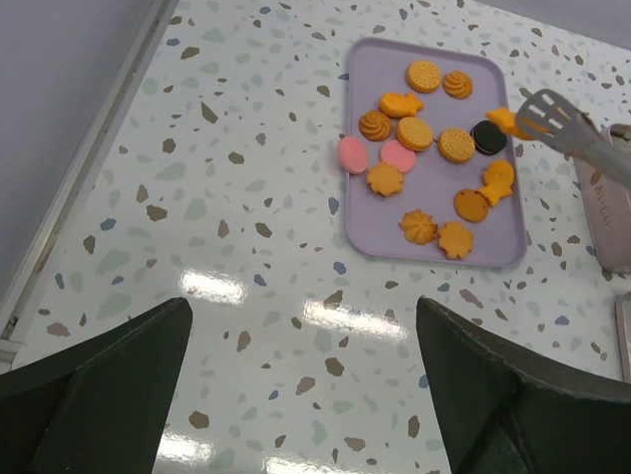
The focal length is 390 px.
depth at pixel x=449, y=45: 55.8 cm.
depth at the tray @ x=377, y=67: 52.3 cm.
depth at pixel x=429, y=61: 52.4 cm.
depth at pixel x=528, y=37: 58.8 cm.
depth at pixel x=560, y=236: 48.1 cm.
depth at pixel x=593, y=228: 48.7 cm.
